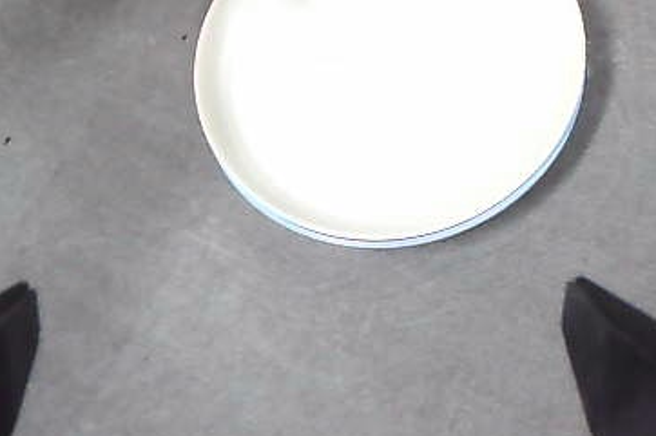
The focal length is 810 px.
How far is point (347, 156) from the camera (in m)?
0.430
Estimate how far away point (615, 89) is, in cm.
42.2
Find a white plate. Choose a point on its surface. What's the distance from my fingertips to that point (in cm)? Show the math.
Where the fingertips would meet: at (307, 307), depth: about 12.3 cm
White plate: at (388, 87), depth: about 44.5 cm
Forward = object depth - fingertip depth = 44.5 - 12.3 = 32.2 cm
Right of the fingertips: about 4.7 cm
Down from the fingertips: about -4.3 cm
Total distance = sqrt(forward^2 + right^2 + down^2) = sqrt(32.2^2 + 4.7^2 + (-4.3)^2) = 32.8 cm
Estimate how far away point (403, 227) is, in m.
0.400
